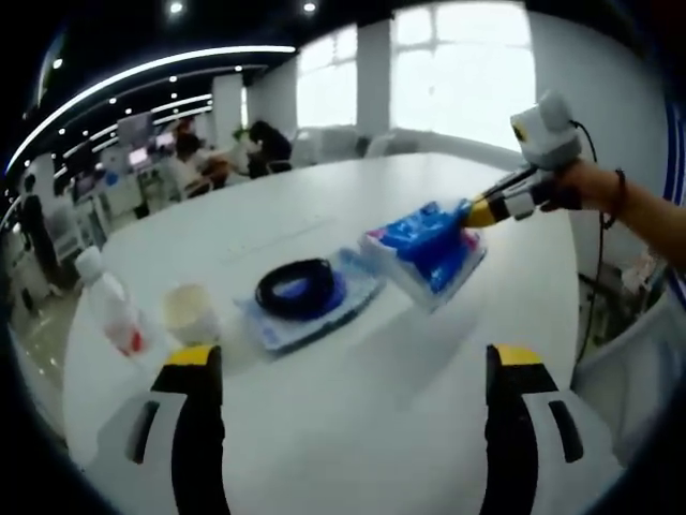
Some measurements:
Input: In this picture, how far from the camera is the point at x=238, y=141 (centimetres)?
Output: About 267.7 cm.
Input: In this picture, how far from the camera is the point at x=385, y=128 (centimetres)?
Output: About 256.0 cm.
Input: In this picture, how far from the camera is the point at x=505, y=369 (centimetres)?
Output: About 6.8 cm.
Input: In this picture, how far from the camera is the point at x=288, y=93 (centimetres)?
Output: About 367.1 cm.
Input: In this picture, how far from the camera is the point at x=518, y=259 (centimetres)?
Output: About 39.4 cm.
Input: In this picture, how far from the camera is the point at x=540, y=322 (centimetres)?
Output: About 24.8 cm.
